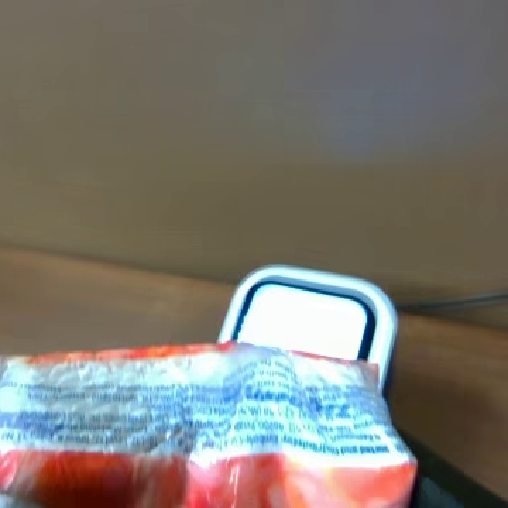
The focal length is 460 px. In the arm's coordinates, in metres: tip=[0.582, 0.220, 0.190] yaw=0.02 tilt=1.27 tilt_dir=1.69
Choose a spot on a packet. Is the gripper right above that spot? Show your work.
Packet: pixel (232, 424)
Spot straight below the gripper: (187, 420)
Gap right in the image ≈ 0.016 m
Gap up in the image ≈ -0.017 m
Image right, in the arm's axes = (cos(yaw), sin(yaw)) = (cos(0.02), sin(0.02)) = (1.000, 0.020)
Image up, in the arm's axes = (-sin(yaw), cos(yaw)) = (-0.020, 1.000)
Move = gap right × image right + gap up × image up = 0.016 × (1.000, 0.020) + (-0.017) × (-0.020, 1.000) = (0.016, -0.017) m
Goal = tip + move = (0.582, 0.220) + (0.016, -0.017) = (0.598, 0.203) m
Distance to move = √(0.016² + (-0.017)²) = 0.023 m
Lined up (within 0.02 m)? 0.023 ≥ 0.02, so no
